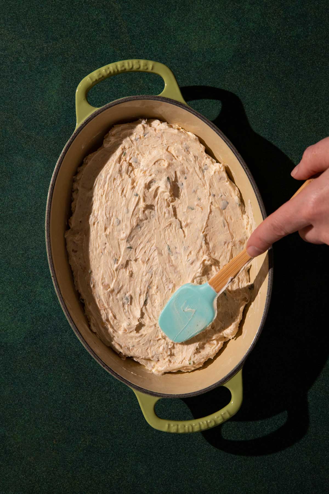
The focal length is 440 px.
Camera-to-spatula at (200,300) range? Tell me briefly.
The depth is 33.3 cm.
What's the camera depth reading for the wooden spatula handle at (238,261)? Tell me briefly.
33.1 cm, roughly.
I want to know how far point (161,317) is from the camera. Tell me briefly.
It's roughly 33.8 cm from the lens.
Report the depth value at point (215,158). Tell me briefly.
36.1 cm from the camera.
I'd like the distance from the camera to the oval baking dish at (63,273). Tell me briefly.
The oval baking dish at (63,273) sits about 34.0 cm away.
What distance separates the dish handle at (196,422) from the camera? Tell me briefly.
Roughly 33.5 cm from the viewpoint.
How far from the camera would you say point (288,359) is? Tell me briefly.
It's roughly 38.9 cm from the lens.
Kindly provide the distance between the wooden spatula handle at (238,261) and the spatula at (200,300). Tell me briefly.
It's about 4.0 cm.
